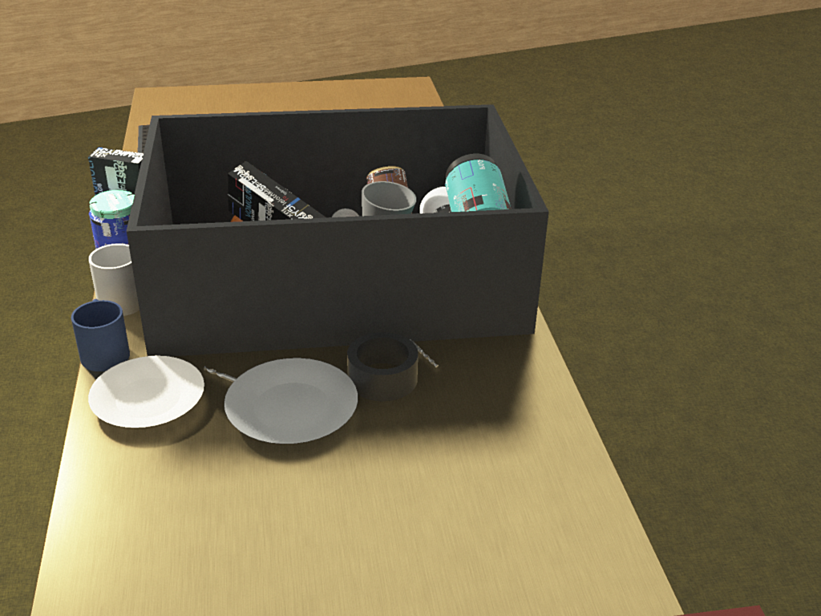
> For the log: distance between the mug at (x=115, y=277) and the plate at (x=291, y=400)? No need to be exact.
It comes to 0.4 meters.
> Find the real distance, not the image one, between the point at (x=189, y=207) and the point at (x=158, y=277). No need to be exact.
The distance is about 0.4 meters.
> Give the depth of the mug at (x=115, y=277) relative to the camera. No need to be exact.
Maybe 1.5 meters.
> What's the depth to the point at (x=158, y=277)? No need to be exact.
Looks like 1.4 meters.
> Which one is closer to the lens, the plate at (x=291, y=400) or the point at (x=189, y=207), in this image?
Looks like the plate at (x=291, y=400).
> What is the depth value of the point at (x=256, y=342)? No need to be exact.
1.5 meters, roughly.
